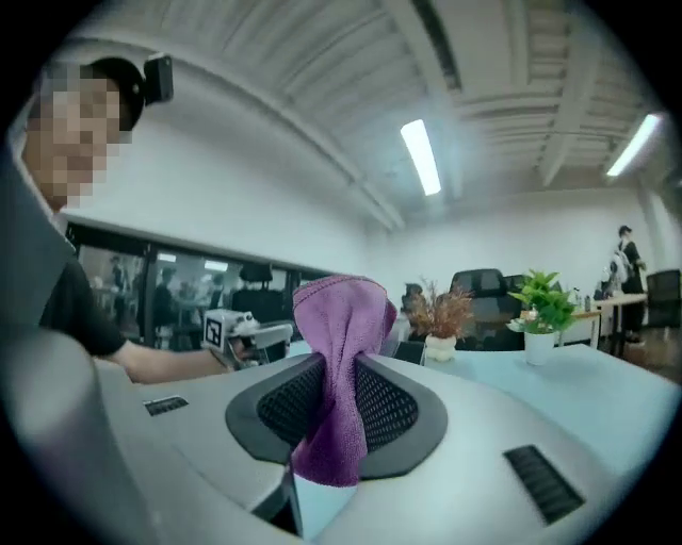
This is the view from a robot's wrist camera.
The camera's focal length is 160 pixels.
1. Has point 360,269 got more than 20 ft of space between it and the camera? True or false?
False.
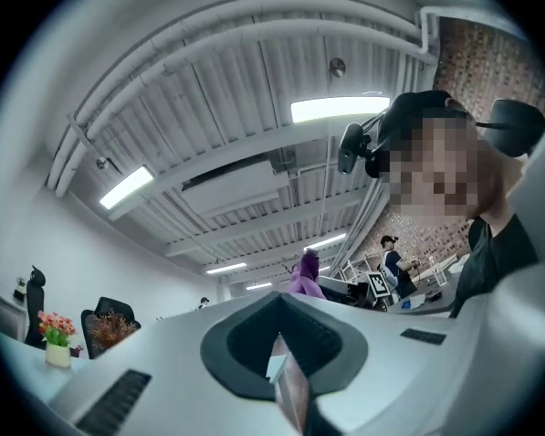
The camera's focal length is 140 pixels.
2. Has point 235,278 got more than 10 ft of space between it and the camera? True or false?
True.
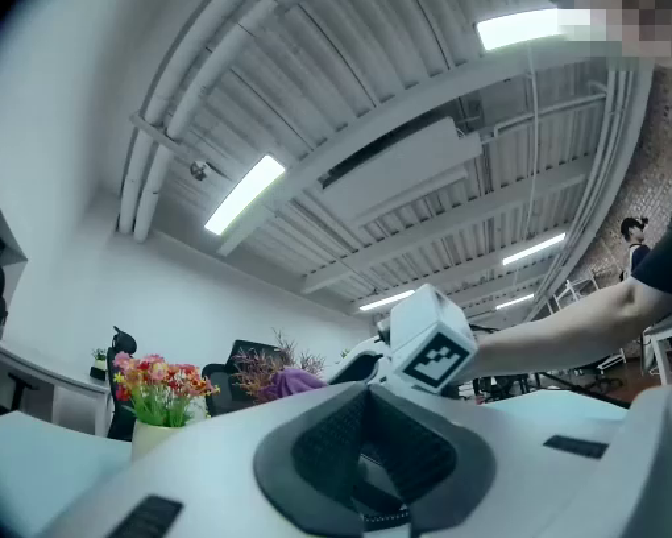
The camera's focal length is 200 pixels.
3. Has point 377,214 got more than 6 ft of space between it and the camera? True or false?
True.
